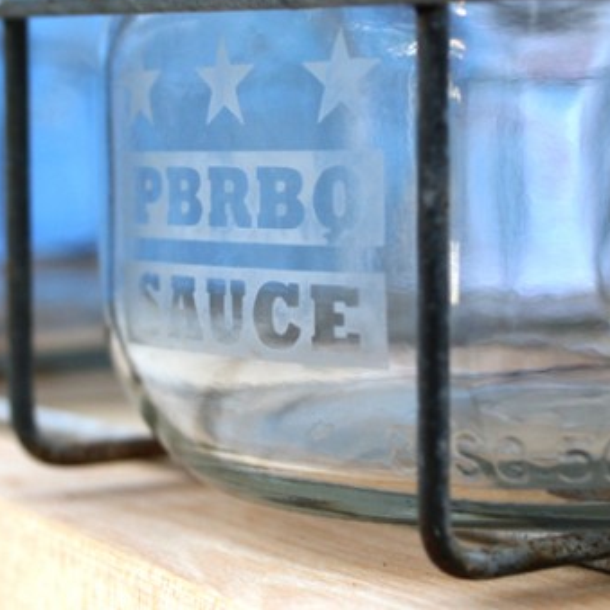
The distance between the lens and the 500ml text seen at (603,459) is three hundred fifteen millimetres.
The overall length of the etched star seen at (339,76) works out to eleven millimetres.
